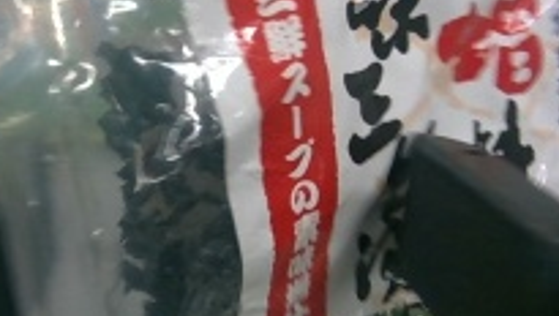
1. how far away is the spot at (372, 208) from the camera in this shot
3.6 inches.
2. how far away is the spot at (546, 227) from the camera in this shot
2.9 inches.
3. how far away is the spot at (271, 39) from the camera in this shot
3.0 inches.
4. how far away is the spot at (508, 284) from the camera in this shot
3.0 inches.
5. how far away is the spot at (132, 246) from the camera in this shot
2.9 inches.
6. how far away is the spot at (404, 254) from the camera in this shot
3.6 inches.
